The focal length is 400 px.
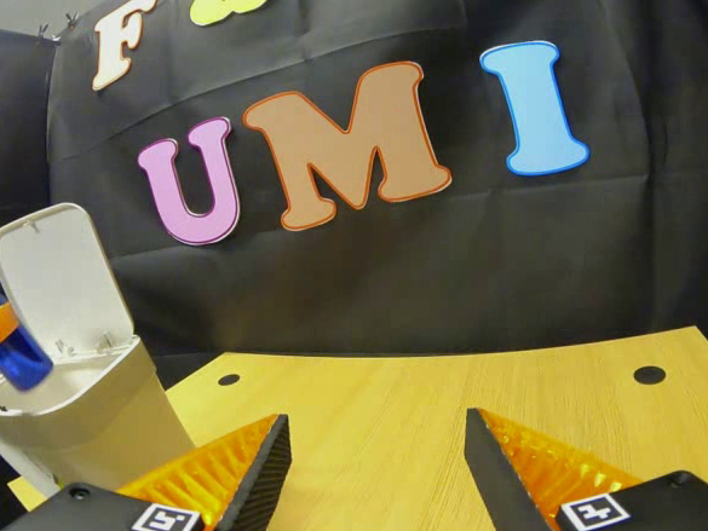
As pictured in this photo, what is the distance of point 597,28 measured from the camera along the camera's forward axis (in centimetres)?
56.9

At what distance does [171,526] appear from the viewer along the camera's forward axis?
0.06m

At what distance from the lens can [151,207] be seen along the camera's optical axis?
979mm

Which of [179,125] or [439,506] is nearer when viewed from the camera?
[439,506]

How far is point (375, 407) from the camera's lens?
2.172 ft

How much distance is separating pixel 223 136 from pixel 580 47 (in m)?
0.82

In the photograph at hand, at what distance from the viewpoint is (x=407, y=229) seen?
80.0 cm

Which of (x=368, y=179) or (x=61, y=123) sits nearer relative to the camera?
(x=368, y=179)

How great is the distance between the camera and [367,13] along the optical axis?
72.3 centimetres

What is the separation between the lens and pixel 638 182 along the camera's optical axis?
2.041ft

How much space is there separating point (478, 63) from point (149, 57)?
0.91 meters

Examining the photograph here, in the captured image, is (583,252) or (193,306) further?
(193,306)

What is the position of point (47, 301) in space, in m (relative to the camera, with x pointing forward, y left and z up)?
(0.376, 0.373, -0.046)

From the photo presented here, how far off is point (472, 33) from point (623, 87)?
333 millimetres

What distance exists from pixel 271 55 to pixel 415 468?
3.209 ft

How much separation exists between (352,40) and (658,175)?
28.09 inches

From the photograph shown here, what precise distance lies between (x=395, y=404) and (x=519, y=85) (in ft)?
2.39

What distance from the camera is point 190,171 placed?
0.91 meters

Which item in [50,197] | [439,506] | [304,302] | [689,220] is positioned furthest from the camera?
[50,197]

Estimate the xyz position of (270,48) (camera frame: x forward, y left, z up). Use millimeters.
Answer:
(802, 198, 583)

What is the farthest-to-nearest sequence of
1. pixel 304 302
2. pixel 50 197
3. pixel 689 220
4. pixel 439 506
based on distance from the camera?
pixel 50 197 → pixel 304 302 → pixel 689 220 → pixel 439 506

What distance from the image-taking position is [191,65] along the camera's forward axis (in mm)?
870

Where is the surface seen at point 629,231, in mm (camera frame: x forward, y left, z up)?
(651, -544, 82)
